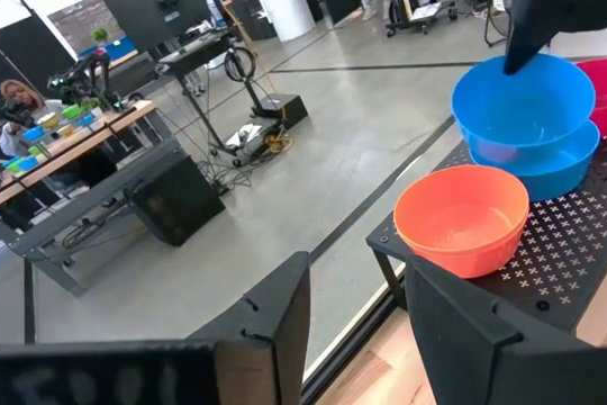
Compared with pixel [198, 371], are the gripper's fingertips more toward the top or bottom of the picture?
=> Top
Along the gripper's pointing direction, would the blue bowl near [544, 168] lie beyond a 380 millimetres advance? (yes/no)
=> No
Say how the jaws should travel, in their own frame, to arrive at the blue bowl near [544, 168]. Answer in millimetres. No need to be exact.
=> Right: 193 millimetres, then down: 27 millimetres, then forward: 236 millimetres
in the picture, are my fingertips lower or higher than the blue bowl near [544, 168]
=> Lower
